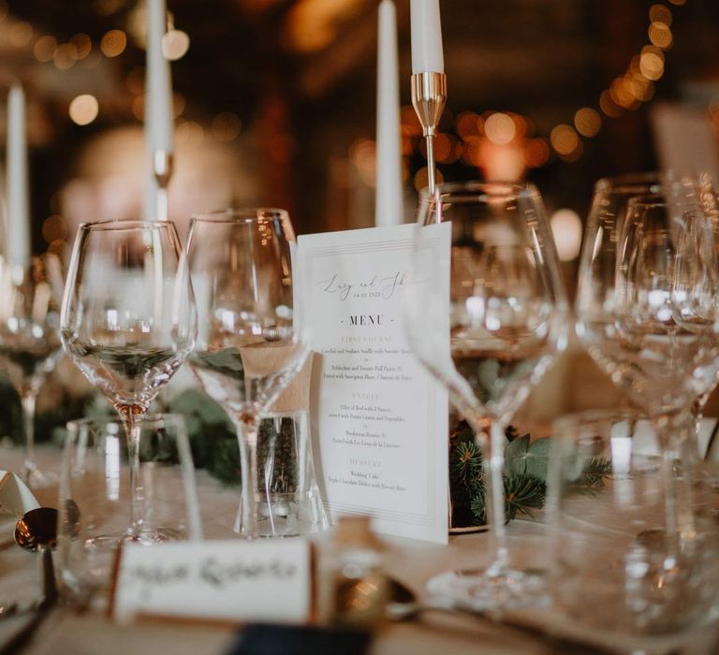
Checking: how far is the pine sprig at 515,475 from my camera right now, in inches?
Looks like 32.0 inches.
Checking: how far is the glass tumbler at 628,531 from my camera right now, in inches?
Estimated at 28.3 inches.
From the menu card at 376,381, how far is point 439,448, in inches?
Roughly 2.6 inches in a straight line.
